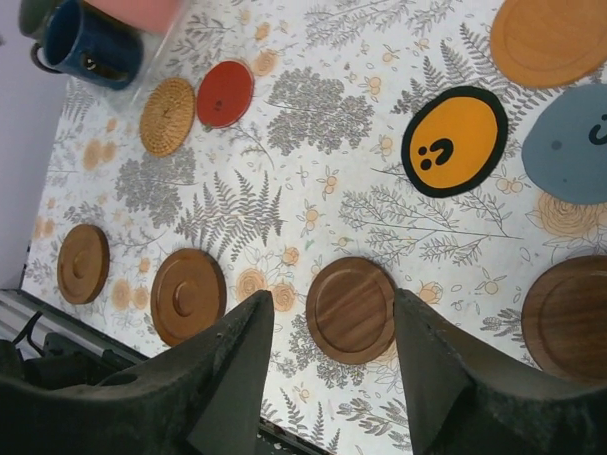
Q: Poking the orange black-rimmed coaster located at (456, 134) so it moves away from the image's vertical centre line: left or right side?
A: Left.
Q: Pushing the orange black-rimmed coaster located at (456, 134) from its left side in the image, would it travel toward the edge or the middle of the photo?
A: The edge.
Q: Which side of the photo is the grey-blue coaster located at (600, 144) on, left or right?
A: Right.
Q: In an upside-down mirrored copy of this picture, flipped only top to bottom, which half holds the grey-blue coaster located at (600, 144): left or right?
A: Right.
